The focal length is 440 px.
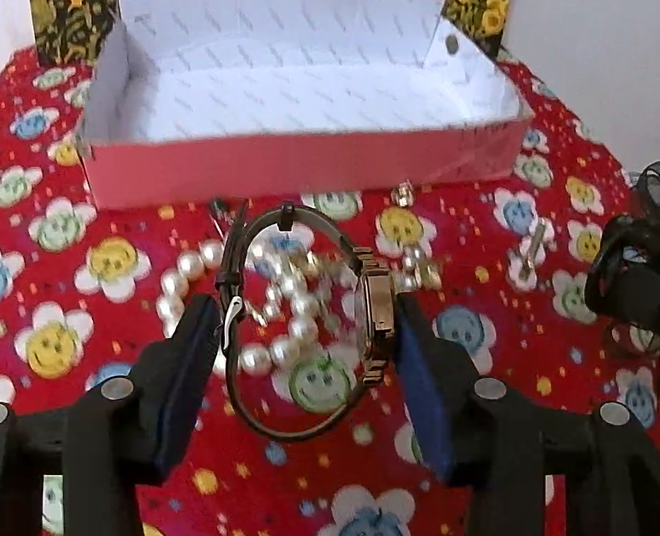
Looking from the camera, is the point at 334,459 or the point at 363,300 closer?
the point at 363,300

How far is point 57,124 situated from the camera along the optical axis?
10.66 inches

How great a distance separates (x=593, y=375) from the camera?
20.5cm

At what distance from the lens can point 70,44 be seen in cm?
31.8

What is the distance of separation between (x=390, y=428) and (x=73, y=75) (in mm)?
377

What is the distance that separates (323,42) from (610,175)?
0.29m

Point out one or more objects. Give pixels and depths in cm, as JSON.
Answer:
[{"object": "pearls", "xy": [259, 307], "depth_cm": 21.2}, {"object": "watch", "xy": [379, 310], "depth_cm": 11.5}, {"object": "box", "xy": [310, 165], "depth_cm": 23.7}]

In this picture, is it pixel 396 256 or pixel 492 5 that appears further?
pixel 492 5

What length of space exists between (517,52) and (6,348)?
0.63 m

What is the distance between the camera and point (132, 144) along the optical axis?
0.20 meters

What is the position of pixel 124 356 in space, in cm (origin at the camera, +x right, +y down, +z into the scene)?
(-9.3, 4.4, 18.5)

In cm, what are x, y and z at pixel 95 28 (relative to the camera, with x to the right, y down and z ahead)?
(-21.8, -21.4, 31.6)

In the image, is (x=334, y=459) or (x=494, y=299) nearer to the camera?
(x=334, y=459)

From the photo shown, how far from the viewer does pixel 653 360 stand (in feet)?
0.70

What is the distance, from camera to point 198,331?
0.10 metres

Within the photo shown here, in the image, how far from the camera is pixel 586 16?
0.47m

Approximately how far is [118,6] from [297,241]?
237mm

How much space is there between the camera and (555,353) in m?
0.21
